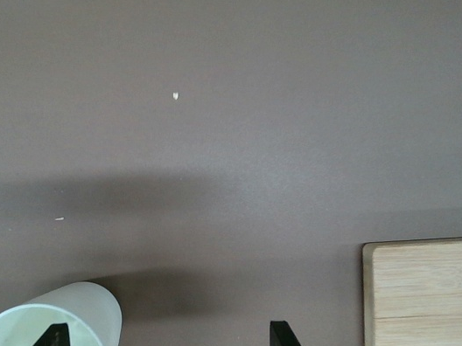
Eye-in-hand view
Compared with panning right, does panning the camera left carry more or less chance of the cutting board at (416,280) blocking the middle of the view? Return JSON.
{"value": "less"}

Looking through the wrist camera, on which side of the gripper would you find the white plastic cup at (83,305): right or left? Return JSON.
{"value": "left"}

